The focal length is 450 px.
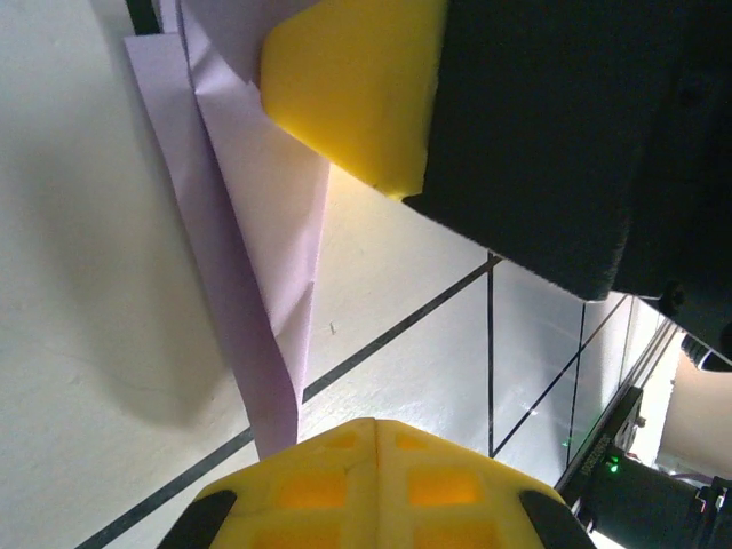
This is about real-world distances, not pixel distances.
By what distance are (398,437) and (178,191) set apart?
59mm

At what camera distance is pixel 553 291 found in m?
0.217

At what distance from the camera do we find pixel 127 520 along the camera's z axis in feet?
0.286

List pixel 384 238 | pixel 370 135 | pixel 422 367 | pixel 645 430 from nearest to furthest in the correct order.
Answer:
pixel 370 135 < pixel 384 238 < pixel 422 367 < pixel 645 430

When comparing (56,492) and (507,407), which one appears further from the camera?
(507,407)

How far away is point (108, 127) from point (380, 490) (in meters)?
0.068

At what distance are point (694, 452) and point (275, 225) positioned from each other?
0.756 metres

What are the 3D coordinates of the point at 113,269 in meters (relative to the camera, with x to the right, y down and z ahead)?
(-0.042, -0.001, 0.075)

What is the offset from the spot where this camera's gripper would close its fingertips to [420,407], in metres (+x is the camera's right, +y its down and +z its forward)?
(0.018, 0.011, 0.061)

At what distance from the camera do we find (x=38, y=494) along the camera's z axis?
0.075 metres

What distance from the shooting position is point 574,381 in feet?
0.913

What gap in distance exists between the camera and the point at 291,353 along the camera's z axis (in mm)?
107

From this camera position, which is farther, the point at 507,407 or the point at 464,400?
the point at 507,407

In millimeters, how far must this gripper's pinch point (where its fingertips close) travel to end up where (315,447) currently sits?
19

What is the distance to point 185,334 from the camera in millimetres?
87

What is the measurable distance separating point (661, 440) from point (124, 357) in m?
0.777

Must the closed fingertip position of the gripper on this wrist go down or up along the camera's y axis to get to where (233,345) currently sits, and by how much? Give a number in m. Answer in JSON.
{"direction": "up", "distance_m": 0.020}

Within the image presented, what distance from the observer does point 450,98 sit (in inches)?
2.39

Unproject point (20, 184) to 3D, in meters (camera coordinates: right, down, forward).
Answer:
(-0.049, -0.013, 0.063)

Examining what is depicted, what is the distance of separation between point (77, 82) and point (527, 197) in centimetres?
6.7

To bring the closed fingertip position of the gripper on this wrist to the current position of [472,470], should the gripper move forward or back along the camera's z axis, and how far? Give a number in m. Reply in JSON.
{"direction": "back", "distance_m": 0.024}

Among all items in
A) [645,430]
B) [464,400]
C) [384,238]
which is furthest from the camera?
[645,430]

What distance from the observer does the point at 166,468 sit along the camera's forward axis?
0.091m

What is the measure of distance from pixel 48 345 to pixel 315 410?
0.065 m

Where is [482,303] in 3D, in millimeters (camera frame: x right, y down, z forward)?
(44, 10, 169)

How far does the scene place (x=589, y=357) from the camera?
290 mm

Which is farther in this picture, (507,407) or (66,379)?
(507,407)
